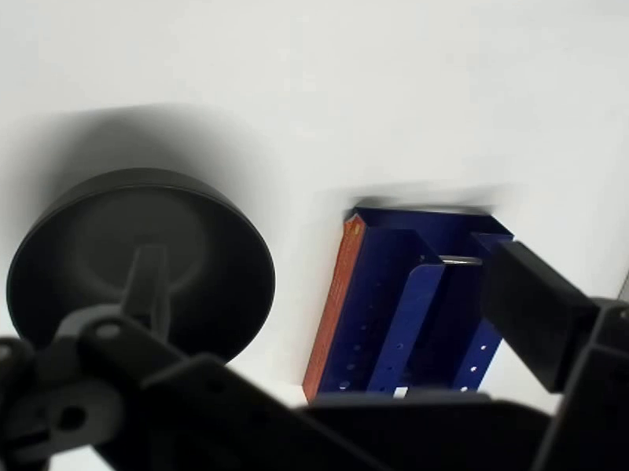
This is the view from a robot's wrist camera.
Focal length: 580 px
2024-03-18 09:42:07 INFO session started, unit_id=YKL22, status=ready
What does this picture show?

It shows a close view from a gripper of a black bowl-like object and a blue metal-looking item on a white surface.

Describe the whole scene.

A dark round bowl-shaped object sits on the left of a white surface, and a blue object with small holes and a reddish-orange side sits to its right. Black gripper parts reach in from the bottom and right edges of the view.

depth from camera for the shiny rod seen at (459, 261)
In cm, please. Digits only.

40.6

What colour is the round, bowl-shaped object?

The round, bowl-shaped object is black.

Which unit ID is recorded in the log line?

The unit ID is YKL22.

